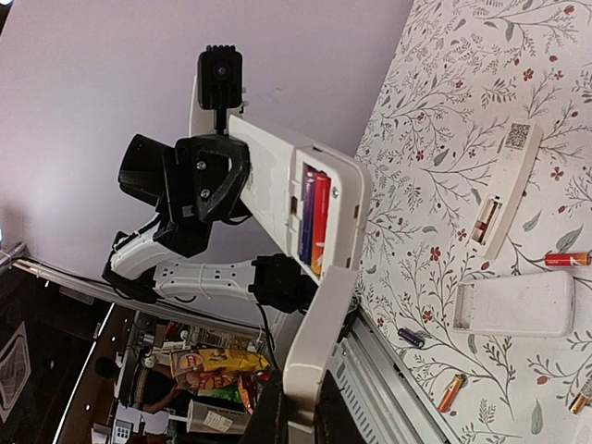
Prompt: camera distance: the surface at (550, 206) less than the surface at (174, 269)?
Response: Yes

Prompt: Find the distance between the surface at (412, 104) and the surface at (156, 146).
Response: 42.2 cm

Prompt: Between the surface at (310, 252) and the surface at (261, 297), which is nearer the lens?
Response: The surface at (310, 252)

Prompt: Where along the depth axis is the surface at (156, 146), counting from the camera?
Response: 30.0 cm

